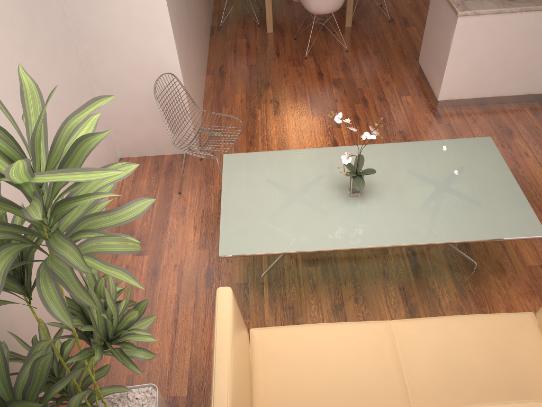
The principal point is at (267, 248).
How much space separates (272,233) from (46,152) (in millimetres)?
1551

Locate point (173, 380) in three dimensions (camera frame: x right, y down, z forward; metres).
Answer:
(-0.56, 0.79, 2.79)

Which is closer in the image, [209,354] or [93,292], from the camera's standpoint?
[93,292]

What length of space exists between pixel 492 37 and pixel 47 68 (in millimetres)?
3491

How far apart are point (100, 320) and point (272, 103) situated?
11.7ft

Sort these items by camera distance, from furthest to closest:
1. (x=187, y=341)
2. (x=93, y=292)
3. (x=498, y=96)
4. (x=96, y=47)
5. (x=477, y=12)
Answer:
(x=498, y=96) > (x=477, y=12) > (x=96, y=47) > (x=187, y=341) > (x=93, y=292)

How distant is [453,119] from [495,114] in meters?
0.39

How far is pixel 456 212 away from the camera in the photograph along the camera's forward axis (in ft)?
9.14

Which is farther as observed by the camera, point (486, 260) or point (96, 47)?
point (96, 47)

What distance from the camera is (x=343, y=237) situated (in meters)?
2.71

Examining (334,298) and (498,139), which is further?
(498,139)

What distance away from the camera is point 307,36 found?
5.57 m

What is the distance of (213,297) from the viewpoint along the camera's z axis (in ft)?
10.4

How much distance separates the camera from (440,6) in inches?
164

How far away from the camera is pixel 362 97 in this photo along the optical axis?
4645 millimetres

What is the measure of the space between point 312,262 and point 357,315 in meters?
0.52

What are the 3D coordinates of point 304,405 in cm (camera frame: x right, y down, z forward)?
(17, 75, 223)

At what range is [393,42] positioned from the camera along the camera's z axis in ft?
17.5

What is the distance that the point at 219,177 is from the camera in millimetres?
3980

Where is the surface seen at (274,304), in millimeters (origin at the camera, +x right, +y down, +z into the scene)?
(49, 369, 3105)

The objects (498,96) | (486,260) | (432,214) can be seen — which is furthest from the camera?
(498,96)

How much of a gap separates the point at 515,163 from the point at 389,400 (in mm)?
2641

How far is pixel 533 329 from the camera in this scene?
95.2 inches
